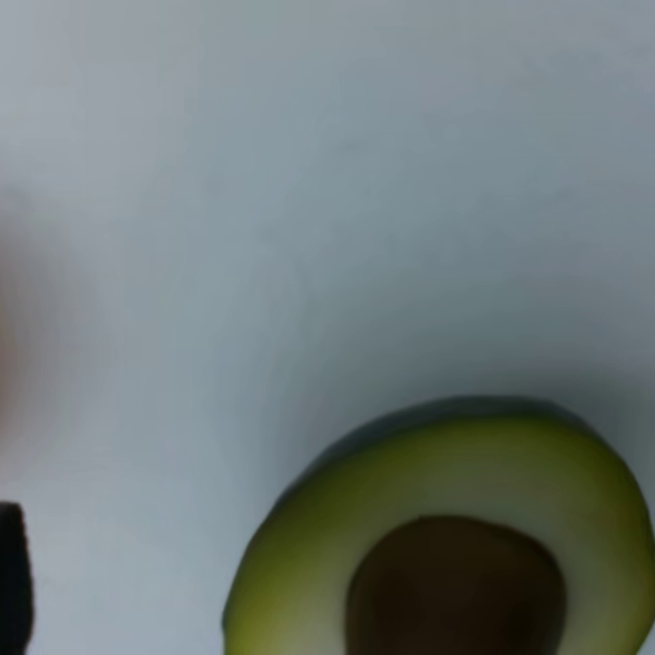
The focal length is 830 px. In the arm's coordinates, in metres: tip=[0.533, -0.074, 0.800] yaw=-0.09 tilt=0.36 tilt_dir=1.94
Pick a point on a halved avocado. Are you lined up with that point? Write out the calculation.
Halved avocado: at (470, 526)
Where the gripper would land: (366, 492)
Error right in the image ≈ 0.018 m
Error up in the image ≈ -0.004 m
Image right, in the arm's axes = (cos(yaw), sin(yaw)) = (cos(-0.09), sin(-0.09)) = (0.996, -0.090)
Image up, in the arm's axes = (-sin(yaw), cos(yaw)) = (0.090, 0.996)
Move = error right × image right + error up × image up = 0.018 × (0.996, -0.090) + (-0.004) × (0.090, 0.996) = (0.018, -0.006) m
New position = tip + move = (0.533, -0.074) + (0.018, -0.006) = (0.551, -0.080) m
Length of the move = √(0.018² + (-0.006)²) = 0.019 m
Lined up (within 0.02 m)? 0.019 < 0.02, so yes
